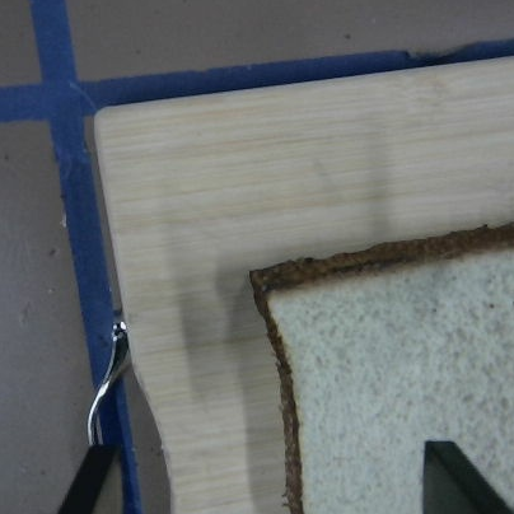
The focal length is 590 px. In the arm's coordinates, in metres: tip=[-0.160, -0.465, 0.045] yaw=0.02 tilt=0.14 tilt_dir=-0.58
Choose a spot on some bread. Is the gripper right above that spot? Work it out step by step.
Bread: at (461, 336)
Spot straight below the gripper: (251, 413)
Offset right in the image ≈ 0.062 m
Offset up in the image ≈ 0.027 m
Image right, in the arm's axes = (cos(yaw), sin(yaw)) = (cos(0.02), sin(0.02)) = (1.000, 0.020)
Image up, in the arm's axes = (-sin(yaw), cos(yaw)) = (-0.020, 1.000)
Move = offset right × image right + offset up × image up = 0.062 × (1.000, 0.020) + 0.027 × (-0.020, 1.000) = (0.061, 0.028) m
Goal = tip + move = (-0.160, -0.465) + (0.061, 0.028) = (-0.099, -0.437) m
Distance to move = √(0.061² + 0.028²) = 0.067 m
Lined up (within 0.02 m)? 0.067 ≥ 0.02, so no
